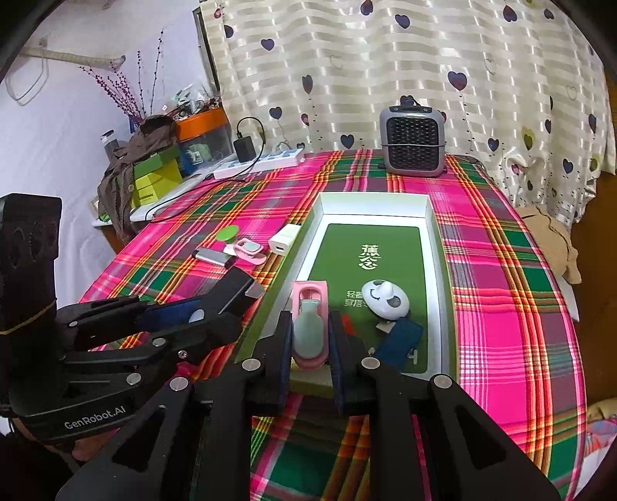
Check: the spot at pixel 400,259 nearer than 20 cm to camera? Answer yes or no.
no
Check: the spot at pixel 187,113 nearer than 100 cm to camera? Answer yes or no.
yes
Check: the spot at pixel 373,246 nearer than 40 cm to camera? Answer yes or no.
yes
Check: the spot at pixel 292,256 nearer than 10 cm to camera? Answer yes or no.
no
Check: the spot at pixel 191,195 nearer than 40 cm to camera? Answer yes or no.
no
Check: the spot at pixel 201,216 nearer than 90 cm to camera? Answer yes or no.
yes
